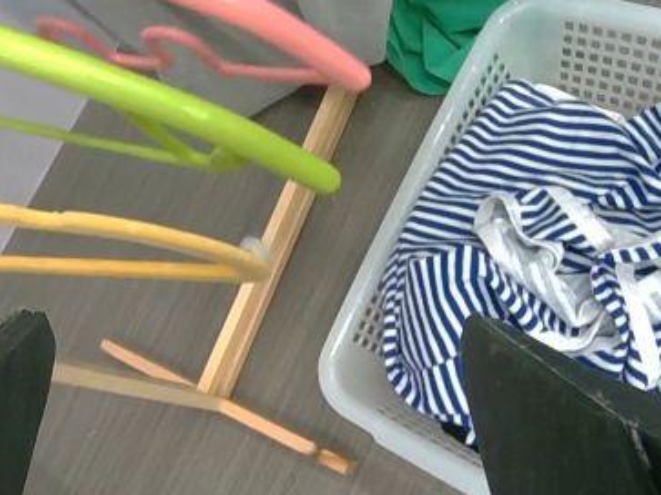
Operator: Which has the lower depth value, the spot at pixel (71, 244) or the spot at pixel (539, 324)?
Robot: The spot at pixel (539, 324).
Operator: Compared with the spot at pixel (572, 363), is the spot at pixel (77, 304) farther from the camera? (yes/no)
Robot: Yes.
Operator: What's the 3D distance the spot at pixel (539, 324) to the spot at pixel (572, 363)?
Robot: About 13.7 inches.
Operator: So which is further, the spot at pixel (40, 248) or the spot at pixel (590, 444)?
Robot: The spot at pixel (40, 248).
